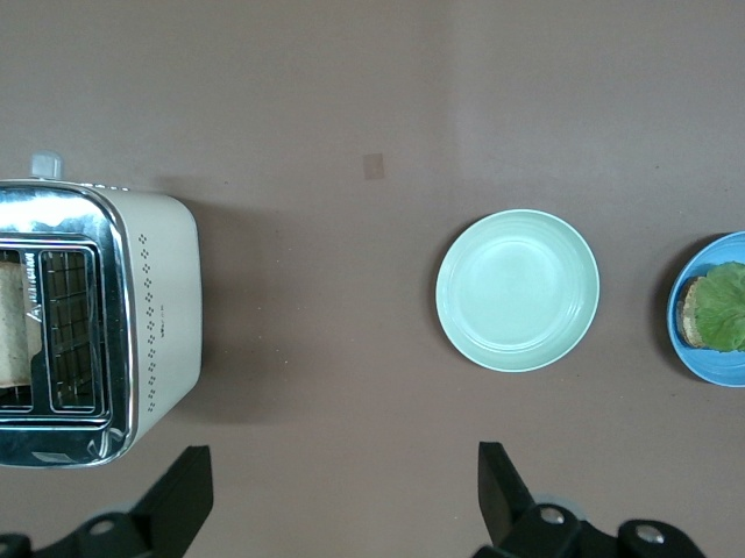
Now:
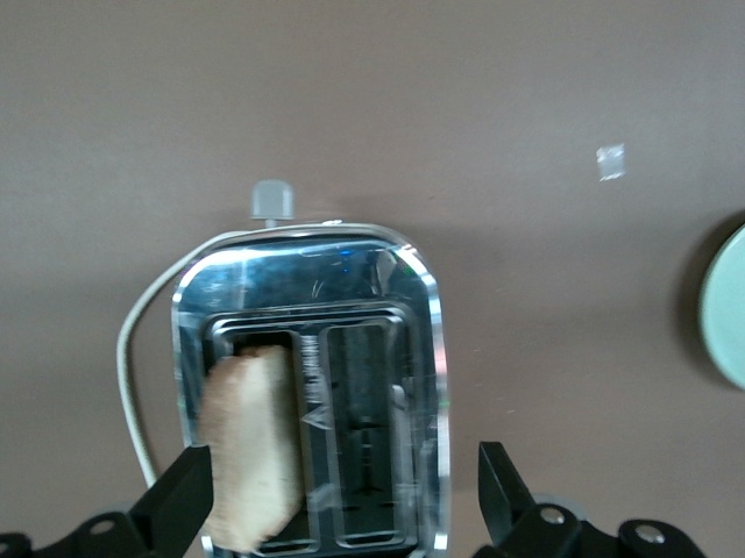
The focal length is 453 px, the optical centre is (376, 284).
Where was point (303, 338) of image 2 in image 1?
[26, 256]
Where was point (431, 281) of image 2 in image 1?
[115, 226]
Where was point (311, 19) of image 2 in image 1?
[137, 36]
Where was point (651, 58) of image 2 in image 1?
[406, 88]
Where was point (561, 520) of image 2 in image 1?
on the gripper
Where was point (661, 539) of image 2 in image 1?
on the gripper
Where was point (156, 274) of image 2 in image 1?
hidden
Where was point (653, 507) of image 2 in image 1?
[406, 457]
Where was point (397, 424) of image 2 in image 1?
[93, 326]
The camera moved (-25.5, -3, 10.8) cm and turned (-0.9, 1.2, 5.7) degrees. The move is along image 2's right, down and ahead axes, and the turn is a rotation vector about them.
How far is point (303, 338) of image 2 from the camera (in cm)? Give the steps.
Match in image 1: (26, 256)
Lens distortion: small
With the camera's turn undone = (26, 256) rotated by (0.9, -1.2, -5.7) degrees = (9, 284)
Disparity in x = 9 − 303 = -294 px
Pixels from centre = 9 − 376 = -367 px
Depth = (focal length × move right − pixels from centre × move ahead) / disparity = (453 × (-25.5) − (-367) × 10.8) / (-294) = (-11551.5 − (-3963.6)) / (-294) = -7587.9 / (-294) = 25.8 cm
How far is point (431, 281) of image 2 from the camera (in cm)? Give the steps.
Match in image 1: (115, 226)
Lens distortion: small
With the camera's turn undone = (115, 226) rotated by (0.9, -1.2, -5.7) degrees = (97, 245)
Disparity in x = 97 − 431 = -334 px
Pixels from centre = 97 − 376 = -279 px
Depth = (focal length × move right − pixels from centre × move ahead) / disparity = (453 × (-25.5) − (-279) × 10.8) / (-334) = (-11551.5 − (-3013.2)) / (-334) = -8538.3 / (-334) = 25.6 cm
